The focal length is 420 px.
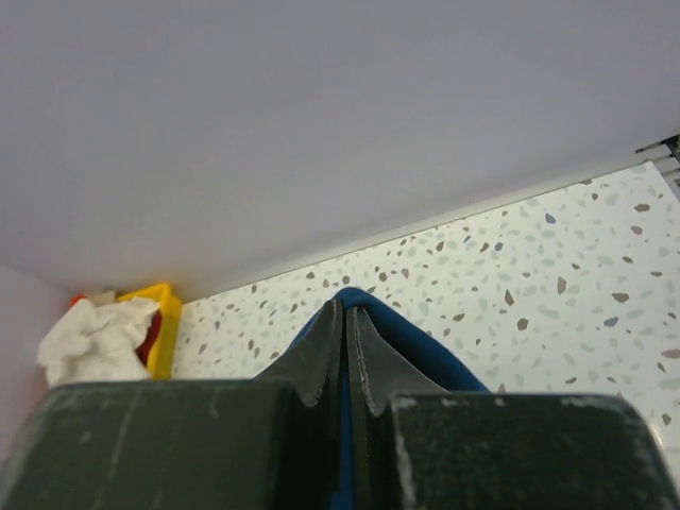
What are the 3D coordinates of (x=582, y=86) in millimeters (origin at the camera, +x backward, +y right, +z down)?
(-556, 315, -235)

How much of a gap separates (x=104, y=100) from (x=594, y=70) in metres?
0.63

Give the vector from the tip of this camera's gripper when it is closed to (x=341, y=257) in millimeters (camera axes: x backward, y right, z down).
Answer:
(-640, -12, -25)

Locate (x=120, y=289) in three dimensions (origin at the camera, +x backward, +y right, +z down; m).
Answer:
(-0.902, -0.495, 0.061)

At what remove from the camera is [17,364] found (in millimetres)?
784

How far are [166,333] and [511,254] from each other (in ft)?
2.16

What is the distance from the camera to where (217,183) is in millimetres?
657

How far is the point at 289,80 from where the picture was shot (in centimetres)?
51.9

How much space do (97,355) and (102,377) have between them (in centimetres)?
5.9

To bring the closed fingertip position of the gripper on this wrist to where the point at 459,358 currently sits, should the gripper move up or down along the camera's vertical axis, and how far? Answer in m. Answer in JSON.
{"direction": "down", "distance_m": 0.123}

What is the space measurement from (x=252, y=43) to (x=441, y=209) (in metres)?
0.41

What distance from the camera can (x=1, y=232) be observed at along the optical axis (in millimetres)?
720

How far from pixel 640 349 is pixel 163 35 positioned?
68.3cm

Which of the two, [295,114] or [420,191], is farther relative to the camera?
[420,191]

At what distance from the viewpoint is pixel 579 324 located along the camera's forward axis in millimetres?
565

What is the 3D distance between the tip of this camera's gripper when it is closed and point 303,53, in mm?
435

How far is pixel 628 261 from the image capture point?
57.8 cm

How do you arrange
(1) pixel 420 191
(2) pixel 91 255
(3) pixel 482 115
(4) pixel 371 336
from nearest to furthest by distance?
1. (4) pixel 371 336
2. (3) pixel 482 115
3. (1) pixel 420 191
4. (2) pixel 91 255

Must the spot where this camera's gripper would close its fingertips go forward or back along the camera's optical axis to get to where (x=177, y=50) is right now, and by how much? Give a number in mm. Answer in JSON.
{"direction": "forward", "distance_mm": 327}

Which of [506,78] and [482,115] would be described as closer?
[506,78]

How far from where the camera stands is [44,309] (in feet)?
2.82

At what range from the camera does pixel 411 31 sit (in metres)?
0.48

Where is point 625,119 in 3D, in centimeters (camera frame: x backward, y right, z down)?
(-60.7, 40.7, -20.9)

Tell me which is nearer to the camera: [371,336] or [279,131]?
[371,336]

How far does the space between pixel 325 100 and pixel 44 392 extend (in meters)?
0.79

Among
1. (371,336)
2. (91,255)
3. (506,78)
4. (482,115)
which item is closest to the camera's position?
(371,336)

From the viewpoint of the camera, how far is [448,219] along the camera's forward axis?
2.405 ft
